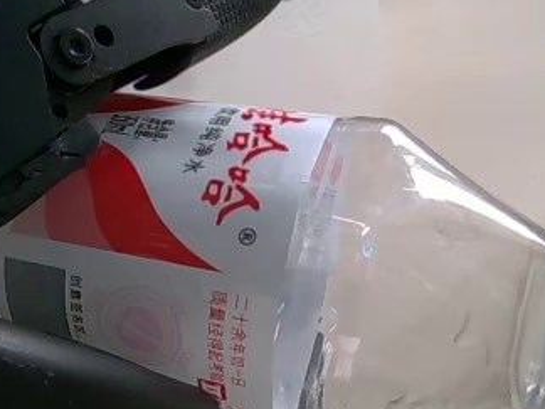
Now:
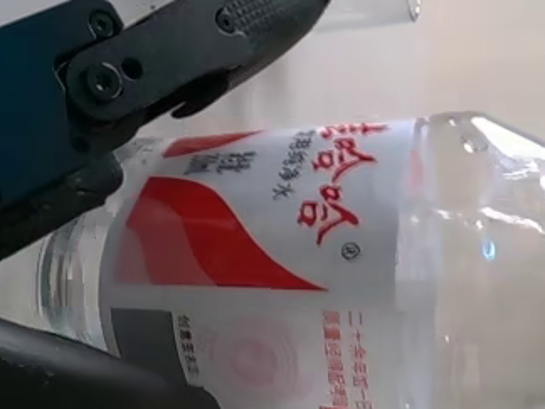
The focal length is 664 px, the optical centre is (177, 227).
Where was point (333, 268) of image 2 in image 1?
moved
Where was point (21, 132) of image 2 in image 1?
moved
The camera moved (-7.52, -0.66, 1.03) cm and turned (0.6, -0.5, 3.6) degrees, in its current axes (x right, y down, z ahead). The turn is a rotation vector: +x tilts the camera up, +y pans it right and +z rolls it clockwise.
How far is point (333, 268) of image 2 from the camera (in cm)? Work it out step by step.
Match in image 1: it moved, so can't triangulate
Estimated depth ≈ 8.6 cm
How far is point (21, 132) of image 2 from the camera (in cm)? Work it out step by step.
Match in image 1: it moved, so can't triangulate
Estimated depth ≈ 8.3 cm
